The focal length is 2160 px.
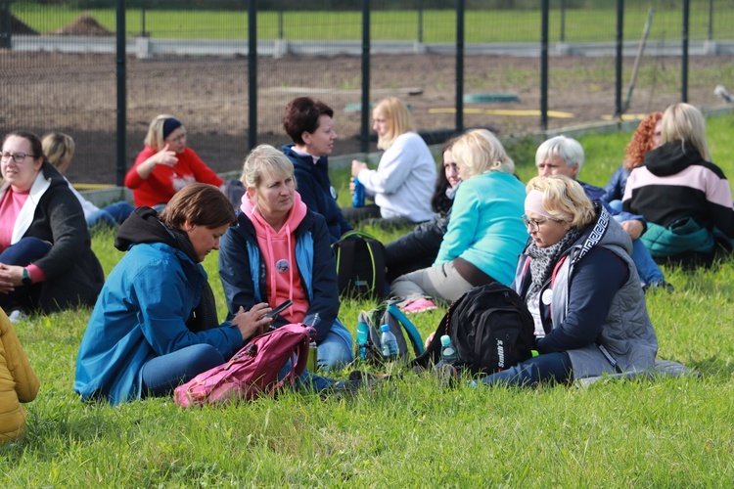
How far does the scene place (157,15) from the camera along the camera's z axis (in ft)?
92.4

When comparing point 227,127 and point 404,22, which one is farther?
point 404,22

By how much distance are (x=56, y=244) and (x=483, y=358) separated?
4.38 m

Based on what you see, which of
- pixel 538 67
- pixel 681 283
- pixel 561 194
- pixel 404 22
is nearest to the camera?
pixel 561 194

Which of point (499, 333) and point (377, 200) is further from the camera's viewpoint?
point (377, 200)

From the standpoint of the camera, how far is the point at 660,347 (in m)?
12.7

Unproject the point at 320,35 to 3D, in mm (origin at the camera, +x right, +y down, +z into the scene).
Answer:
(-702, -3157, 32594)

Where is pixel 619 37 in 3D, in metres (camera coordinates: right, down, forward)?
(4.11, -3.38, 35.22)

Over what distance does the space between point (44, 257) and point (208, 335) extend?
13.3 ft

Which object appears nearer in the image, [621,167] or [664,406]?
[664,406]

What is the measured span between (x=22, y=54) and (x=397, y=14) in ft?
54.4

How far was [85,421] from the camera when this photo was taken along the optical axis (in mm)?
9891

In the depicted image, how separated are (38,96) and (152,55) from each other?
46.8 feet

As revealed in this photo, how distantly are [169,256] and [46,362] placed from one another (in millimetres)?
2482

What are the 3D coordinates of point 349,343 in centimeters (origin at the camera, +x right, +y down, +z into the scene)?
(-10, 58, 1250)

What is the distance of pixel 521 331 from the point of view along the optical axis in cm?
1113

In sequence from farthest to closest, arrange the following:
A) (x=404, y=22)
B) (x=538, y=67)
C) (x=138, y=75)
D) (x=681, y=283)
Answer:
(x=538, y=67) → (x=404, y=22) → (x=138, y=75) → (x=681, y=283)

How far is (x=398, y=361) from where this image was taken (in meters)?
11.9

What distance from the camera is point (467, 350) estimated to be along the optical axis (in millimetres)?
11312

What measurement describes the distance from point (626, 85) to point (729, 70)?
2.57 m

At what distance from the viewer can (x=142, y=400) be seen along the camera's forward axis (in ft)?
34.4

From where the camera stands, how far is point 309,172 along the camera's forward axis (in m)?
15.8

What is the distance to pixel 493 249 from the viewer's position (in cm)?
1452
